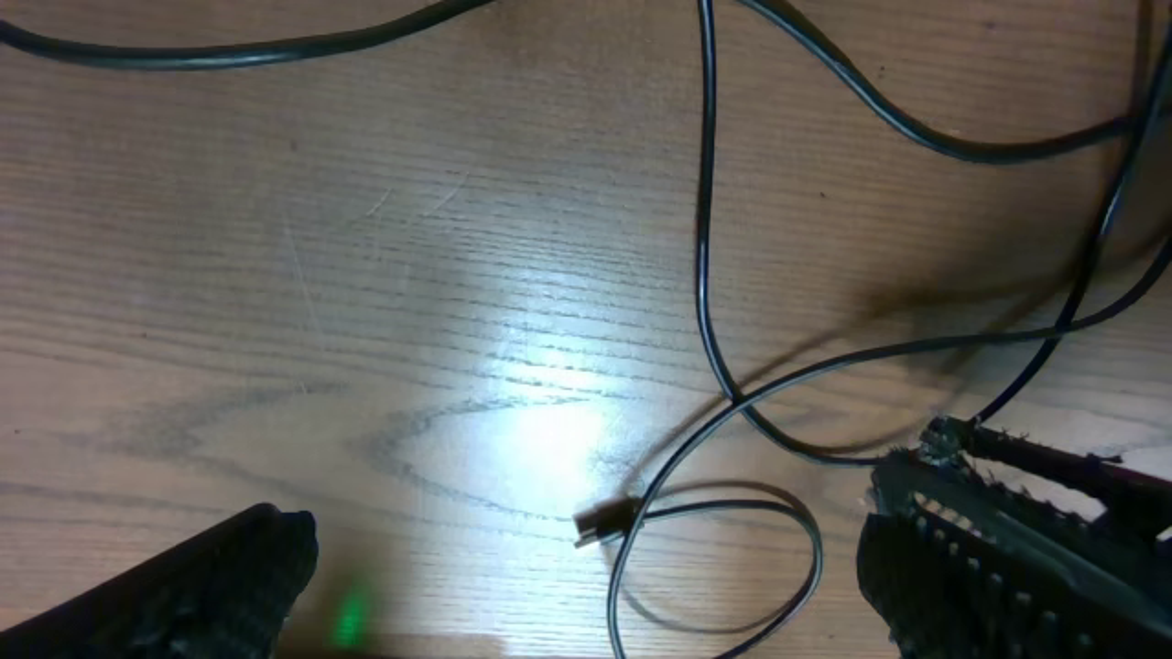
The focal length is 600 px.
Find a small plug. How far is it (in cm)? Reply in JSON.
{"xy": [605, 522], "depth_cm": 30.0}
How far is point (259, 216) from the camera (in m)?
0.217
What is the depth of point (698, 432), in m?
0.274
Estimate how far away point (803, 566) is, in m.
0.325
